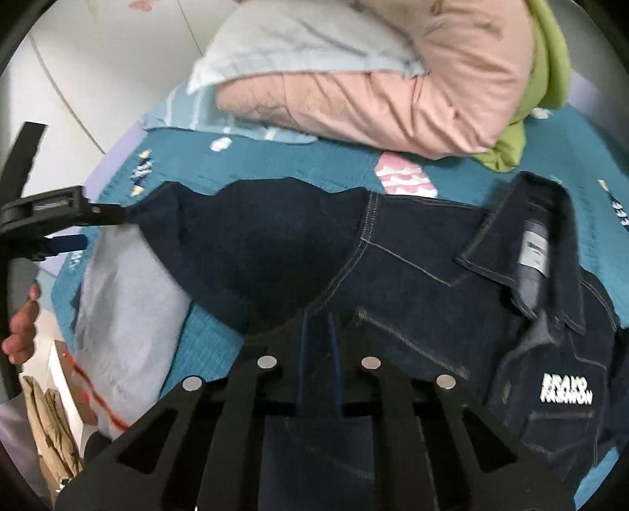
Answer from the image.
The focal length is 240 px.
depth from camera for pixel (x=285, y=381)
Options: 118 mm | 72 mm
72 mm

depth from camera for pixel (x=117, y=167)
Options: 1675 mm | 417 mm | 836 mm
417 mm

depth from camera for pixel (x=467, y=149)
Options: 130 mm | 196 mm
196 mm

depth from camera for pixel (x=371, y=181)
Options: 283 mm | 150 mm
283 mm

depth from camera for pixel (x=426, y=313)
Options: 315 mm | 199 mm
199 mm

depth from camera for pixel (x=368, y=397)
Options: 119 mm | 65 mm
65 mm

